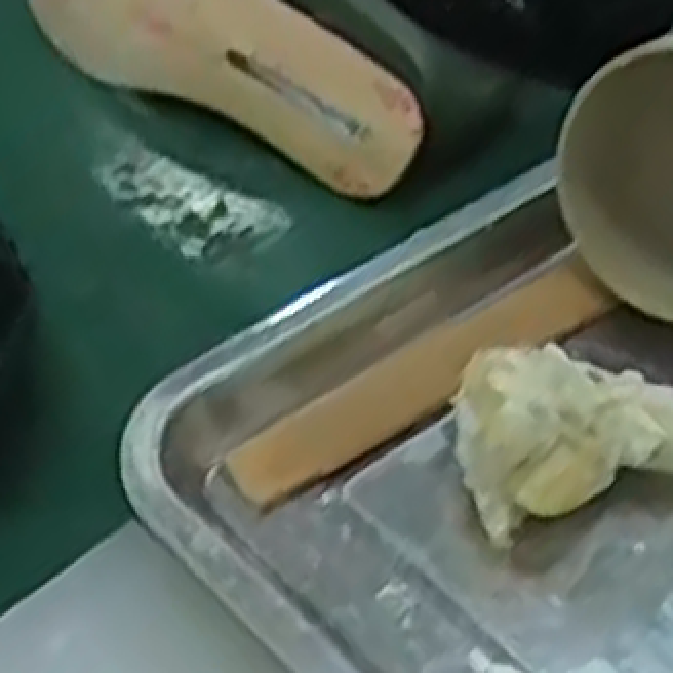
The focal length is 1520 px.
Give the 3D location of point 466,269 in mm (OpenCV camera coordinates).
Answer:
(45, -23, 522)

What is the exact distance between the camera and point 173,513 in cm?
41.9

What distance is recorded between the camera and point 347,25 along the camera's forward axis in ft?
2.01

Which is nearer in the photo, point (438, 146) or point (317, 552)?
point (317, 552)

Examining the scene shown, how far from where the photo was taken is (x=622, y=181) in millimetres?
505

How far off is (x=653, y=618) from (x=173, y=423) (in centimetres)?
14.8

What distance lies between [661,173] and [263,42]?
190 mm

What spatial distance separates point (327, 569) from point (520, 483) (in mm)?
60

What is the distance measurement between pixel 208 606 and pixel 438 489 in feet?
0.29

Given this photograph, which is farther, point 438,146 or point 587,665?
point 438,146

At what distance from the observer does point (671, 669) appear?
0.41 meters

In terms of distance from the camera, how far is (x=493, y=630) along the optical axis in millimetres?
418

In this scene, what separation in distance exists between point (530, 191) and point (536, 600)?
14.2 cm

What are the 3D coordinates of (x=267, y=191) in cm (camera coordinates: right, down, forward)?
(-2.8, -6.0, 63.6)

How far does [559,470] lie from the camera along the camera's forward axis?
1.397ft

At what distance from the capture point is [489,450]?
423 mm

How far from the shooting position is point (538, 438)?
1.401ft

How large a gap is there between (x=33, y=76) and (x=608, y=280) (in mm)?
297

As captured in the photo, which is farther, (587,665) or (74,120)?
(74,120)

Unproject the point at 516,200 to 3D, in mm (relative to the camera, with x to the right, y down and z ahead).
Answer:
(59, -45, 498)

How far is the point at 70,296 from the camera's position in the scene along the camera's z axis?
581mm
